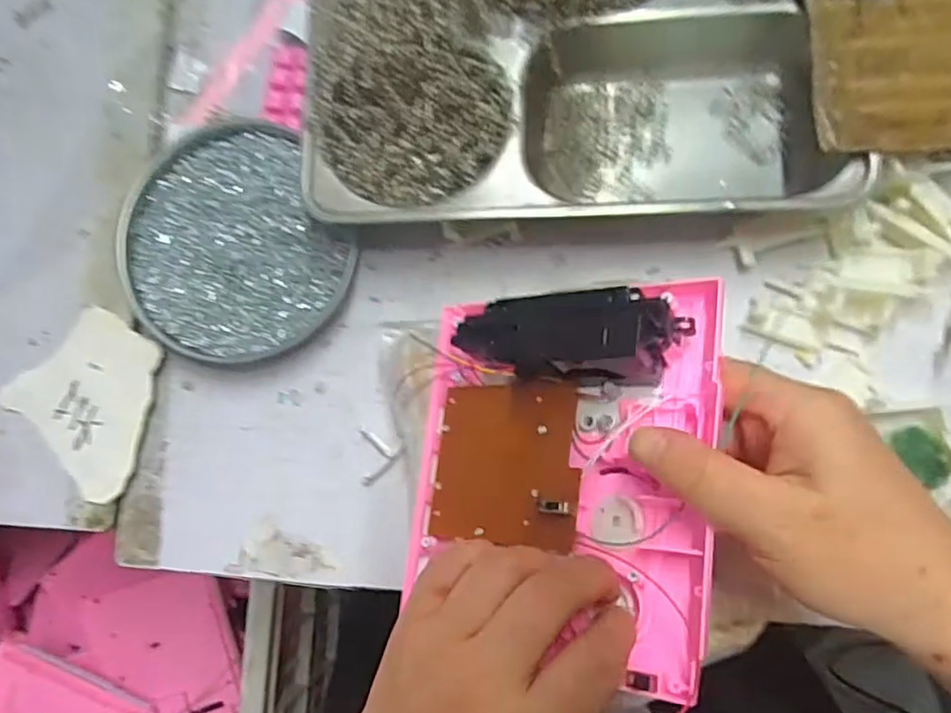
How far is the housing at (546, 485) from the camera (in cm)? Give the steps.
Edges: (674, 281), (674, 705)
Actual span ~ 18.3 cm
Span in pixels = 705 - 281 = 424 px
Focal length ~ 650 px
Depth = focal length * actual span / span in pixels = 650 * 18.3 / 424 = 28.1 cm
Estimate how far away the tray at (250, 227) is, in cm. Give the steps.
Edges: (236, 119), (236, 366)
Actual span ~ 14.2 cm
Span in pixels = 366 - 119 = 247 px
Depth = focal length * actual span / span in pixels = 650 * 14.2 / 247 = 37.4 cm
